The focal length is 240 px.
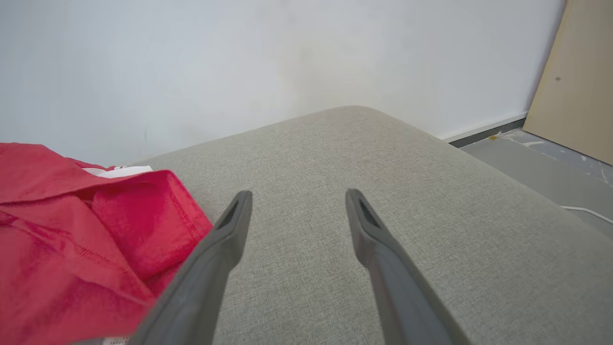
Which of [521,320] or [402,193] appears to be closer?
[521,320]

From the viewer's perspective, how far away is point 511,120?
2.838 feet

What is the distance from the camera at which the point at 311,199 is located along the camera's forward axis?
24.6cm

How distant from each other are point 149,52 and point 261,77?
227 millimetres

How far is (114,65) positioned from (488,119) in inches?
42.97

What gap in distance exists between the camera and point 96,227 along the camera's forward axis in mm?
178

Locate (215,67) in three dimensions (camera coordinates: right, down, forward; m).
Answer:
(-0.199, -0.267, 0.511)

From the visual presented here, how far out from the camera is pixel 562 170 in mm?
685

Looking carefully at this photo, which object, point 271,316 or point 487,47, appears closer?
point 271,316

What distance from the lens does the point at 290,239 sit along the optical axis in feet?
0.689

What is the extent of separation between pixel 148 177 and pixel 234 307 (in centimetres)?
13.9

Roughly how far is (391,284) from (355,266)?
0.120 meters

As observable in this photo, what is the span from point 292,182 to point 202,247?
0.196 meters

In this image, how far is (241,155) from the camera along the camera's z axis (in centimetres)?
34.2

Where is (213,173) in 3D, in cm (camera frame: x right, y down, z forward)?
(-12.2, -2.2, 31.0)

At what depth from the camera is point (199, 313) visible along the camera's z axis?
6.1cm

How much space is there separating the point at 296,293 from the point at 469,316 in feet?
0.385

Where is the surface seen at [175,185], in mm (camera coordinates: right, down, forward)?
(-121, -5, 216)

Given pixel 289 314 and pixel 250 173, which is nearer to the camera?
pixel 289 314

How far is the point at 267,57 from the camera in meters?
0.531

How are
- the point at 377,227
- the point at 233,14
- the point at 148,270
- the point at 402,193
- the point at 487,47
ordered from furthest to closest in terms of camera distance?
the point at 487,47 → the point at 233,14 → the point at 402,193 → the point at 148,270 → the point at 377,227

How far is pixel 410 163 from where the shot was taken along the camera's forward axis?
0.923 feet

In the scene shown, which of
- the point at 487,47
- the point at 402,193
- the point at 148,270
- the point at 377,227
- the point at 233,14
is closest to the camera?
the point at 377,227
